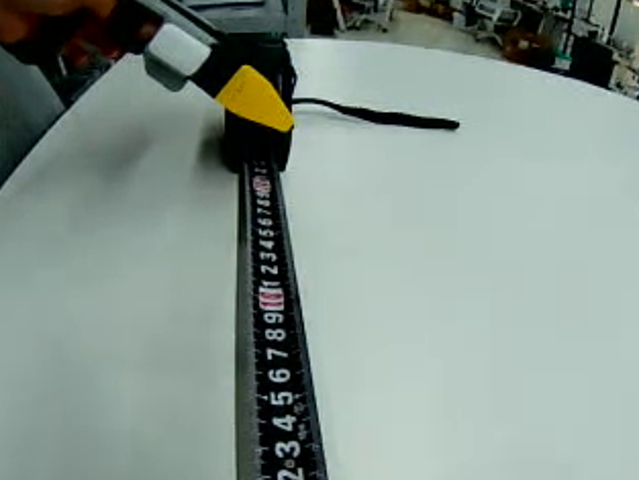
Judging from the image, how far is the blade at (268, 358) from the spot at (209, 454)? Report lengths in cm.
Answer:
4.2 cm.
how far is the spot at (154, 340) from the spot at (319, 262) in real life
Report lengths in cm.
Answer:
9.1 cm.
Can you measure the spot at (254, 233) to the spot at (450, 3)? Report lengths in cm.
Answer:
595.8 cm.
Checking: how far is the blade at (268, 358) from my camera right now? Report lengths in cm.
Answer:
15.7 cm.
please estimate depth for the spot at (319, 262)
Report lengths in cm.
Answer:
22.2 cm.
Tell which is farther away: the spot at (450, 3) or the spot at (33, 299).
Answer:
The spot at (450, 3).
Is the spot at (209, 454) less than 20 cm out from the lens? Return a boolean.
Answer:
True
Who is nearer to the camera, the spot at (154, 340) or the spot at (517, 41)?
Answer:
The spot at (154, 340).
